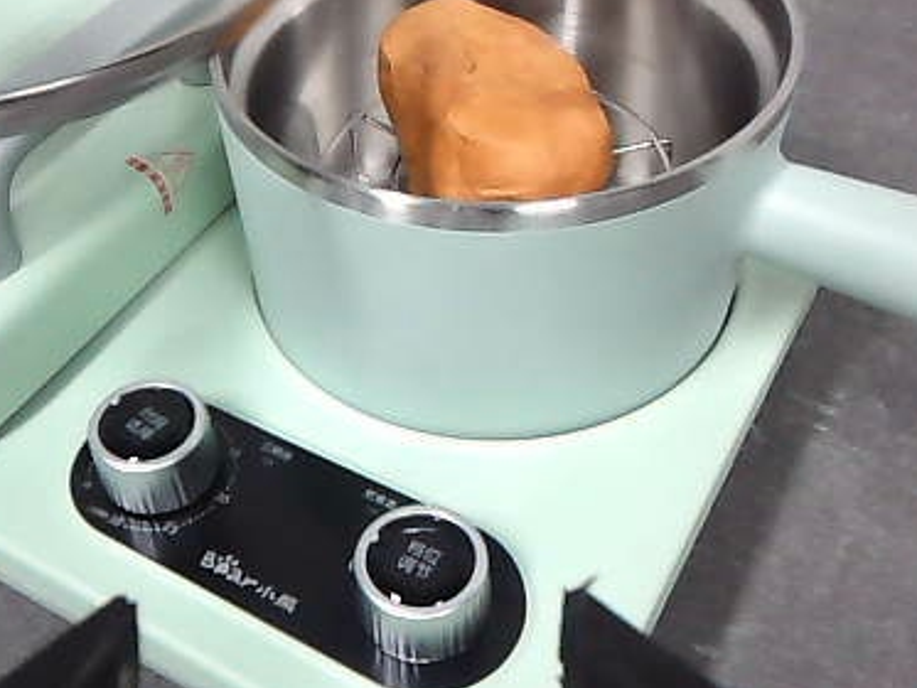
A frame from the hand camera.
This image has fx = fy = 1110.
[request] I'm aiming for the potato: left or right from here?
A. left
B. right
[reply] B. right
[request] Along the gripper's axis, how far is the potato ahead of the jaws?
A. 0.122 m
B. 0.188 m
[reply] B. 0.188 m
